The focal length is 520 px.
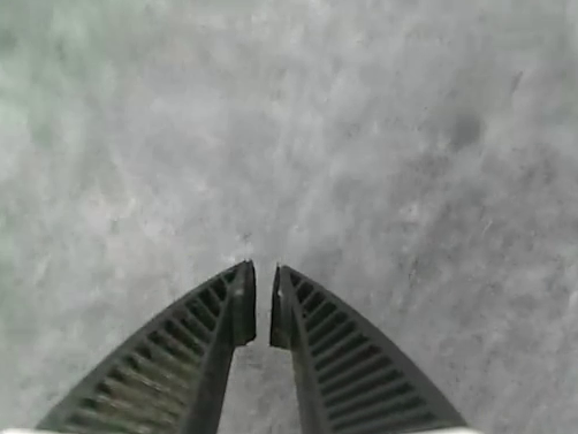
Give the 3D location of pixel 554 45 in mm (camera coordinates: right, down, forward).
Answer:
(82, -53, 157)

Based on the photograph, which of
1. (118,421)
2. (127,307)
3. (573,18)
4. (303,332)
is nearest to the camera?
(118,421)

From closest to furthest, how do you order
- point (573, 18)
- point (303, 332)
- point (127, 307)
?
point (303, 332) → point (127, 307) → point (573, 18)

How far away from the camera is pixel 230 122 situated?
0.14 metres

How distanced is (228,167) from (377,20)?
0.06m

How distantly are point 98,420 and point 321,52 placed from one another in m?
0.11

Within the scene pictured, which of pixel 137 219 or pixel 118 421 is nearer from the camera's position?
pixel 118 421

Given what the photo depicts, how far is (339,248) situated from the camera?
0.14 metres

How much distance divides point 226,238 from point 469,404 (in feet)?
0.26

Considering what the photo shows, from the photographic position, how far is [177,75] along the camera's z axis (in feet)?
0.47

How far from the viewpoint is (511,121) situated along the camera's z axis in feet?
0.50

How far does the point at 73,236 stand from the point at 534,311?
0.416 feet

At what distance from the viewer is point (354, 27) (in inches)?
5.91

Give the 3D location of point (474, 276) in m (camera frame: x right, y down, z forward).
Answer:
(0.052, 0.017, 0.145)

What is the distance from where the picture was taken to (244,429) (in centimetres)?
13.5

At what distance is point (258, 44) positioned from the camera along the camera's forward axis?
0.479 feet

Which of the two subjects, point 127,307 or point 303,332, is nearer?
point 303,332

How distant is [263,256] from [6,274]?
2.51 inches

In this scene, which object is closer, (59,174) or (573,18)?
(59,174)

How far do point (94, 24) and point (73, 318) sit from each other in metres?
0.08

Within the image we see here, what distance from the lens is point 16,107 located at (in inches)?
5.35

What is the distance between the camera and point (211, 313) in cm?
11.1

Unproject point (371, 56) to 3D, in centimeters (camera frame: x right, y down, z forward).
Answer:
(2.4, -4.7, 15.0)
